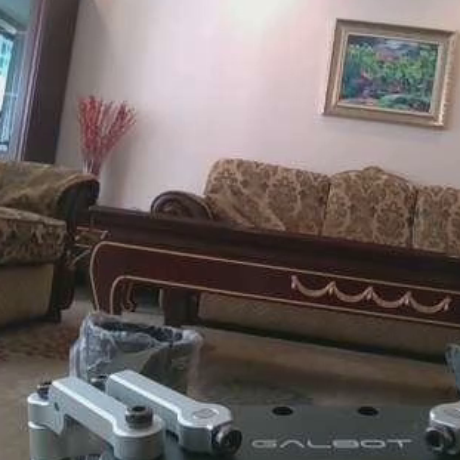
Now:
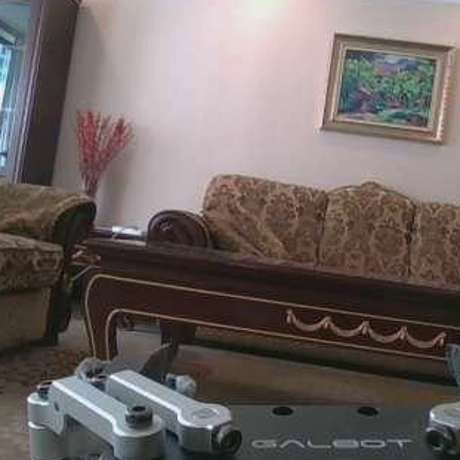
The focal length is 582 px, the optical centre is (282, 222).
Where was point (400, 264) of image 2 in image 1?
[402, 246]
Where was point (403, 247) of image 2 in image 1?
[405, 231]
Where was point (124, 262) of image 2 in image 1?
[128, 231]
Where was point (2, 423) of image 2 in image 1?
[7, 386]
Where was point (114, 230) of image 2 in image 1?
[117, 207]
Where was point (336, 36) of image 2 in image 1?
[338, 21]
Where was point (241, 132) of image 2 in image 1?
[243, 118]
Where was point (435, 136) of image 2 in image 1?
[437, 121]
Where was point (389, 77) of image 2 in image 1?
[391, 63]
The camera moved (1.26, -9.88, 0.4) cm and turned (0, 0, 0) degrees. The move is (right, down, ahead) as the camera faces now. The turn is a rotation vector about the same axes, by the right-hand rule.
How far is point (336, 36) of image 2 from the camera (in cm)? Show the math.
In image 1: (338, 21)
Lens distortion: small
Without the rotation = (338, 21) rotated by (0, 0, 0) degrees = (338, 21)
Parallax in y = 21 - 36 = -15 px
Pixels from centre = 21 - 222 = -201 px
Depth = (focal length × move down - pixels from centre × move ahead) / parallax = (582 × (-9.88) - (-201) × 0.4) / (-15) = (-5750.16 - (-80.4)) / (-15) = -5669.76 / (-15) = 378.0 cm
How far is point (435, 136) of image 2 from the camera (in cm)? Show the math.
In image 1: (437, 121)
Lens distortion: small
Without the rotation = (437, 121) rotated by (0, 0, 0) degrees = (437, 121)
Parallax in y = 121 - 136 = -15 px
Pixels from centre = 121 - 222 = -101 px
Depth = (focal length × move down - pixels from centre × move ahead) / parallax = (582 × (-9.88) - (-101) × 0.4) / (-15) = (-5750.16 - (-40.4)) / (-15) = -5709.76 / (-15) = 380.7 cm
